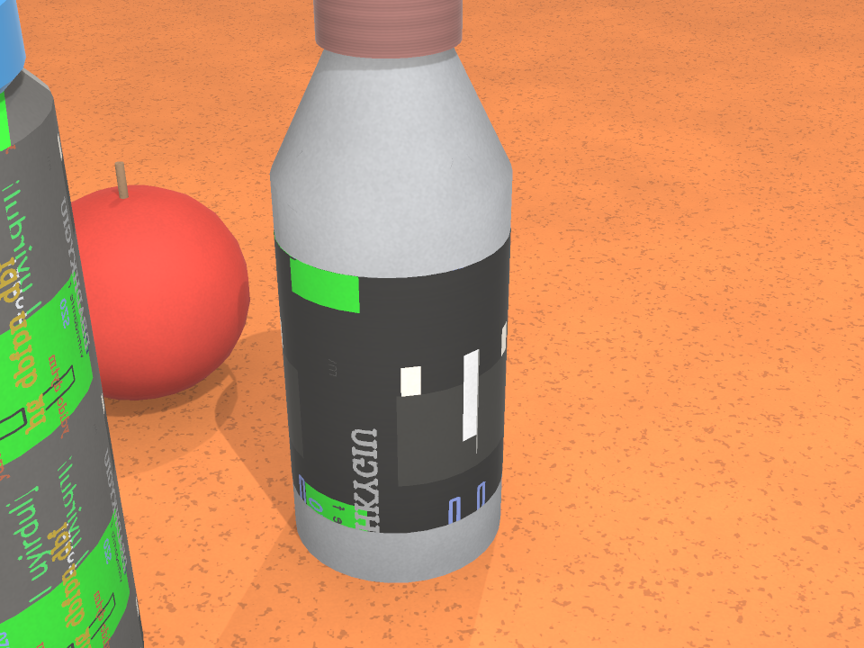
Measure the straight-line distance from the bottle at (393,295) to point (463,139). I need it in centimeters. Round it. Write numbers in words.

three centimetres

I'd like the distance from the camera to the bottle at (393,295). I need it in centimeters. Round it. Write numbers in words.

twenty-three centimetres

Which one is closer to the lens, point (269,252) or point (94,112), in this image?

point (269,252)

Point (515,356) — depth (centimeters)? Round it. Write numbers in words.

thirty-six centimetres

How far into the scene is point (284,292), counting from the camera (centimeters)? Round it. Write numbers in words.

twenty-five centimetres

